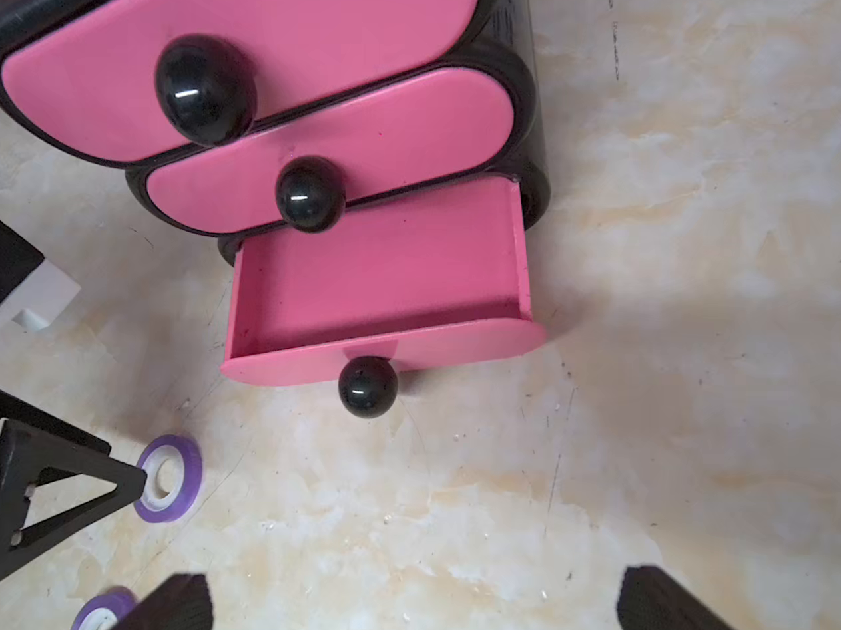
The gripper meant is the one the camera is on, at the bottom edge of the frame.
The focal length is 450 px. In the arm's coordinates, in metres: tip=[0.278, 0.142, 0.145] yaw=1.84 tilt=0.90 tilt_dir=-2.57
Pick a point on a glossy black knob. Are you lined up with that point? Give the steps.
Glossy black knob: at (207, 93)
Going straight down, the gripper lands at: (515, 573)
Offset right in the image ≈ -0.060 m
Offset up in the image ≈ 0.137 m
Image right, in the arm's axes = (cos(yaw), sin(yaw)) = (cos(1.84), sin(1.84)) = (-0.266, 0.964)
Image up, in the arm's axes = (-sin(yaw), cos(yaw)) = (-0.964, -0.266)
Move = offset right × image right + offset up × image up = -0.060 × (-0.266, 0.964) + 0.137 × (-0.964, -0.266) = (-0.116, -0.094) m
Target = tip + move = (0.278, 0.142) + (-0.116, -0.094) = (0.162, 0.048) m
Length of the move = √((-0.116)² + (-0.094)²) = 0.149 m
Lined up (within 0.02 m)? 0.149 ≥ 0.02, so no
